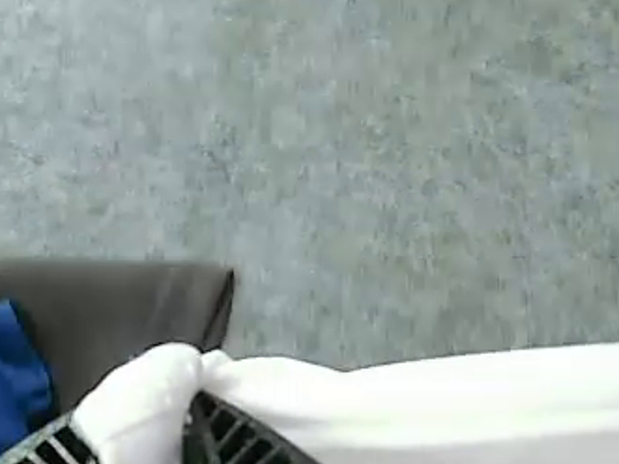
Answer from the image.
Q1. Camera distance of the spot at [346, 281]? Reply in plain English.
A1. The spot at [346, 281] sits about 0.275m away.

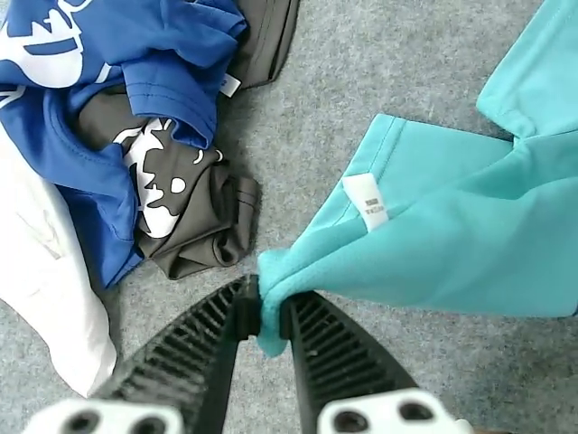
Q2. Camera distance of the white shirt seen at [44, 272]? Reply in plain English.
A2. The white shirt seen at [44, 272] sits about 0.296m away.

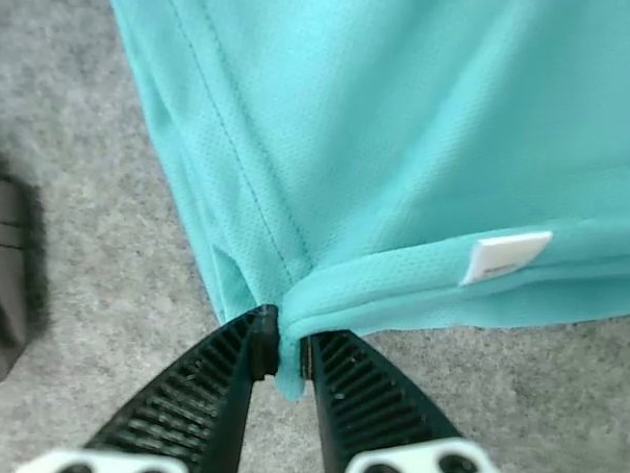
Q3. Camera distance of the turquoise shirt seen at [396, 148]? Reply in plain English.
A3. The turquoise shirt seen at [396, 148] sits about 0.123m away.

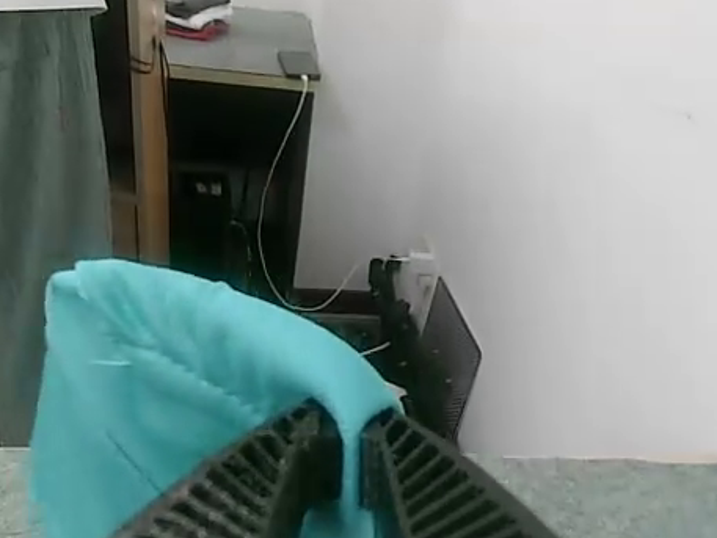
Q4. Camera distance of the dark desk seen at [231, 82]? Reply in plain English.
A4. The dark desk seen at [231, 82] sits about 1.454m away.

